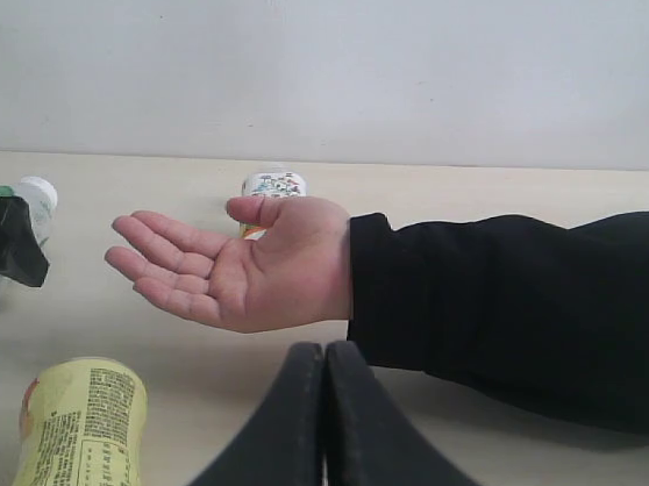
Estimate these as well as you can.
What side-to-side motion aligns the claw with the yellow bottle @ (76, 435)?
=> 11.3 cm to the left.
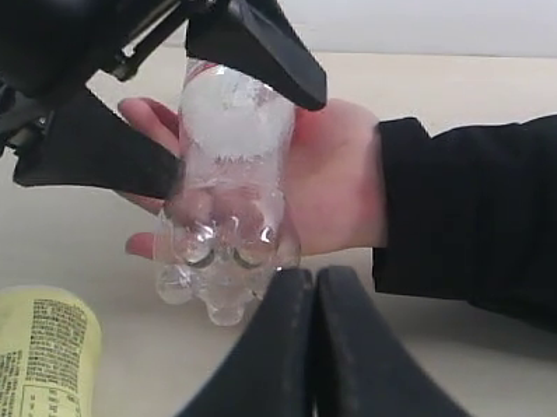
What side-to-side motion aligns the claw with the yellow bottle @ (7, 392)?
=> 11.4 cm to the left.
